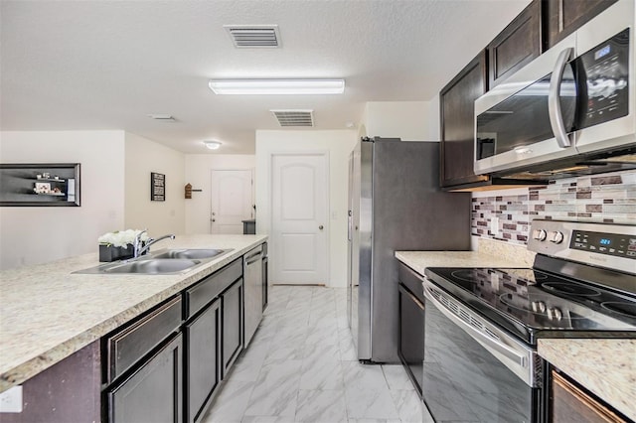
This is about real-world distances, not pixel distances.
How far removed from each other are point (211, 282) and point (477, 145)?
1.65m

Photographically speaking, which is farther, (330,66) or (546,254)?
(330,66)

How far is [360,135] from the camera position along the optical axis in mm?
4059

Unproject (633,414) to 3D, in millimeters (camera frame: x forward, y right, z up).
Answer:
(532, 560, -360)

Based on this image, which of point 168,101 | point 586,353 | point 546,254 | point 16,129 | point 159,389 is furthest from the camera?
point 16,129

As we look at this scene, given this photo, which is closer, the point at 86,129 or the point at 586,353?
the point at 586,353

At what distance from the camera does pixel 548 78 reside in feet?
3.54

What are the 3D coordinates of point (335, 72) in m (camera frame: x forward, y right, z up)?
(2.56, 0.15, 1.18)

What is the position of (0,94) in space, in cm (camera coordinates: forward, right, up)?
(310, -328, 120)

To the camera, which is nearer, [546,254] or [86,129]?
[546,254]

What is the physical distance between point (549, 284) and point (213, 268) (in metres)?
1.64

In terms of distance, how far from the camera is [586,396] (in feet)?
2.15

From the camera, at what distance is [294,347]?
2602 mm

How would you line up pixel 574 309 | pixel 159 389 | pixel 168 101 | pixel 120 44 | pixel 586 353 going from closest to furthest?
pixel 586 353 → pixel 574 309 → pixel 159 389 → pixel 120 44 → pixel 168 101

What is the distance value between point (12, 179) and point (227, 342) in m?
4.96

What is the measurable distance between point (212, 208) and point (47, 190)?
266 cm

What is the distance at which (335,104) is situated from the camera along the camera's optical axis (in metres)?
3.34

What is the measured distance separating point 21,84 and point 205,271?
2.93 meters

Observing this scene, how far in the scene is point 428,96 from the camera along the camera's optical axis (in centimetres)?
309

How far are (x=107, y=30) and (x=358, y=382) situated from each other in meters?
2.89

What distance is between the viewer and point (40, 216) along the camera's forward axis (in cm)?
464

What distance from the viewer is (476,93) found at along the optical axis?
1708 millimetres

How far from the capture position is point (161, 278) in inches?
54.3
